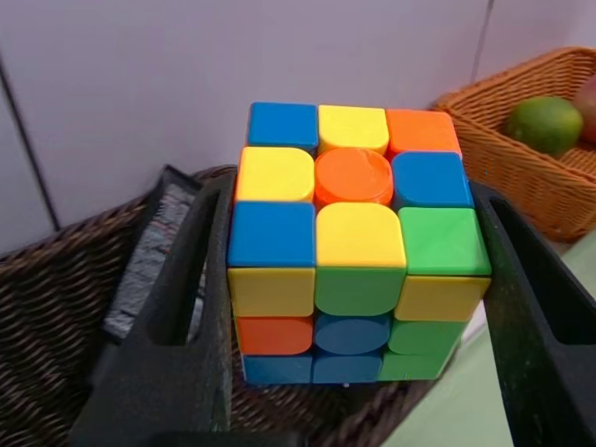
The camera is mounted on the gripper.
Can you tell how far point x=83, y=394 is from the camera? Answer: about 32.0 centimetres
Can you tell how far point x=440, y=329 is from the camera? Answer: about 13.1 centimetres
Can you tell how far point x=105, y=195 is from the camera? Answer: about 29.7 centimetres
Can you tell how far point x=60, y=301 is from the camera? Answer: about 28.9 centimetres
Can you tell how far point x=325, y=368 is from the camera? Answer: about 14.8 centimetres
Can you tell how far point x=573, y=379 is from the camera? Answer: about 7.8 centimetres
